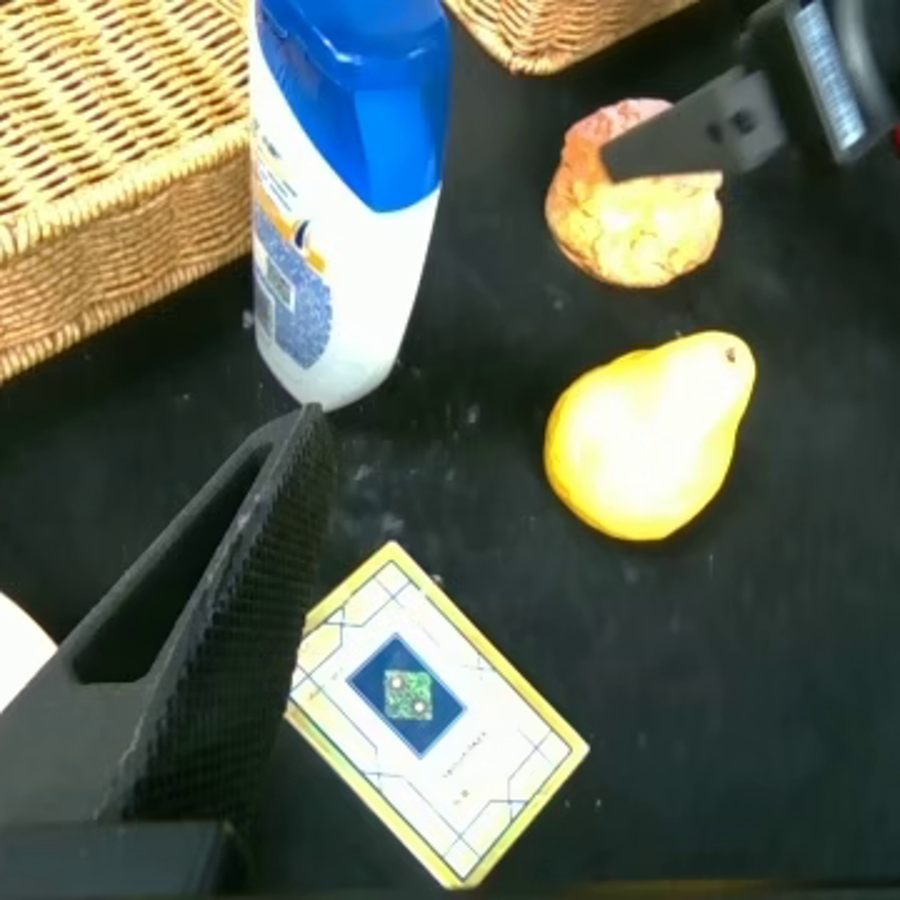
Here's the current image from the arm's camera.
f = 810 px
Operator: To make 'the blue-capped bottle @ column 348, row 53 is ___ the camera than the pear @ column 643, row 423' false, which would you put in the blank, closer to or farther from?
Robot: Farther from.
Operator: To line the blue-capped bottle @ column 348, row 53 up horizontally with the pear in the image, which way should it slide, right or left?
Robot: Right.
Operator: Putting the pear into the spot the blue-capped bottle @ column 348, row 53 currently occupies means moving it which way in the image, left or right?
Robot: Left.
